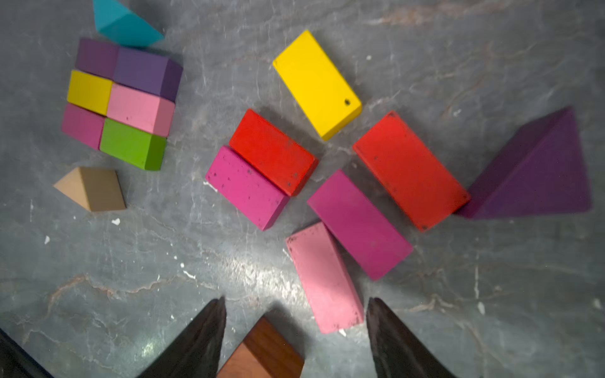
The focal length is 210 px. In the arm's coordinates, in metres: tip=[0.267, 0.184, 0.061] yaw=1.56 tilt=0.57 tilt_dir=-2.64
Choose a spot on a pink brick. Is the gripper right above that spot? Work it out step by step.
Pink brick: at (324, 278)
Where the gripper would land: (317, 275)
Offset right in the picture ≈ 0.004 m
Offset up in the picture ≈ -0.001 m
Picture right, in the arm's axes = (cos(yaw), sin(yaw)) = (cos(1.56), sin(1.56)) = (0.011, 1.000)
Picture up, in the arm's axes = (-sin(yaw), cos(yaw)) = (-1.000, 0.011)
Move = offset right × picture right + offset up × picture up = 0.004 × (0.011, 1.000) + (-0.001) × (-1.000, 0.011) = (0.001, 0.004) m
Target = tip + move = (0.267, 0.184) + (0.001, 0.004) = (0.268, 0.188) m
Distance to move = √(0.001² + 0.004²) = 0.004 m
Lined up (within 0.02 m)? 0.004 < 0.02, so yes
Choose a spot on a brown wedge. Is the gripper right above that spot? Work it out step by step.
Brown wedge: at (262, 353)
Where the gripper would land: (317, 275)
Offset right in the picture ≈ -0.034 m
Offset up in the picture ≈ -0.047 m
Picture right, in the arm's axes = (cos(yaw), sin(yaw)) = (cos(1.56), sin(1.56)) = (0.011, 1.000)
Picture up, in the arm's axes = (-sin(yaw), cos(yaw)) = (-1.000, 0.011)
Move = offset right × picture right + offset up × picture up = -0.034 × (0.011, 1.000) + (-0.047) × (-1.000, 0.011) = (0.047, -0.035) m
Target = tip + move = (0.267, 0.184) + (0.047, -0.035) = (0.314, 0.149) m
Distance to move = √(0.047² + (-0.035)²) = 0.059 m
Lined up (within 0.02 m)? 0.059 ≥ 0.02, so no
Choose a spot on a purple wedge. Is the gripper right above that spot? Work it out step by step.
Purple wedge: at (536, 176)
Where the gripper would land: (317, 275)
Offset right in the picture ≈ 0.099 m
Offset up in the picture ≈ 0.056 m
Picture right, in the arm's axes = (cos(yaw), sin(yaw)) = (cos(1.56), sin(1.56)) = (0.011, 1.000)
Picture up, in the arm's axes = (-sin(yaw), cos(yaw)) = (-1.000, 0.011)
Move = offset right × picture right + offset up × picture up = 0.099 × (0.011, 1.000) + 0.056 × (-1.000, 0.011) = (-0.055, 0.100) m
Target = tip + move = (0.267, 0.184) + (-0.055, 0.100) = (0.212, 0.284) m
Distance to move = √((-0.055)² + 0.100²) = 0.114 m
Lined up (within 0.02 m)? 0.114 ≥ 0.02, so no
